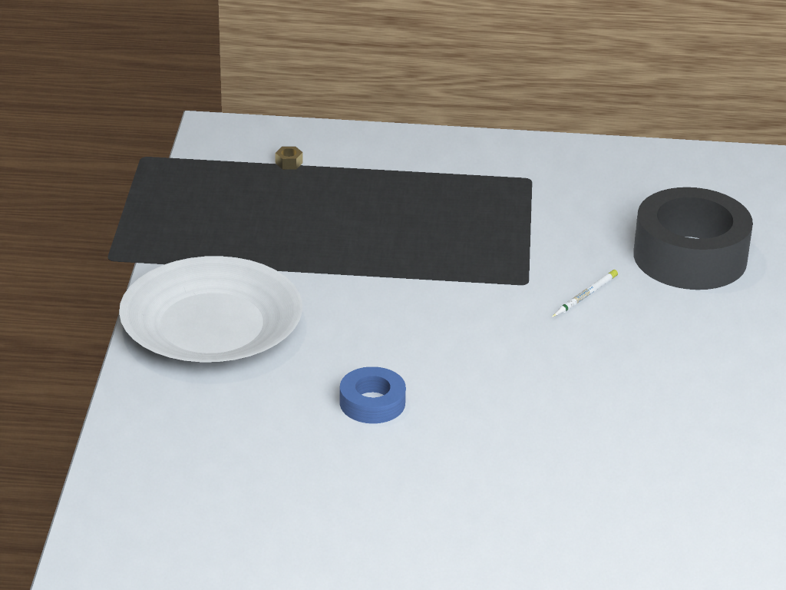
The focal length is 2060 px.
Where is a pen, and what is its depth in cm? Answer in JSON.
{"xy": [586, 292], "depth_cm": 202.7}
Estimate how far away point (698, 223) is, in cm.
211.2
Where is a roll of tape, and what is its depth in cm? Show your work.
Pixel: (372, 405)
Edges: (340, 394), (405, 394)
Apparent size = 405 - 340 = 65 px
Real size: about 5.9 cm
Depth = focal length * real size / apparent size = 2060 * 5.9 / 65 = 187.0 cm
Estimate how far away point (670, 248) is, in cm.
202.7
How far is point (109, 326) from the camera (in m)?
3.390
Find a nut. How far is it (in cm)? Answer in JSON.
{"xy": [288, 157], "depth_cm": 220.6}
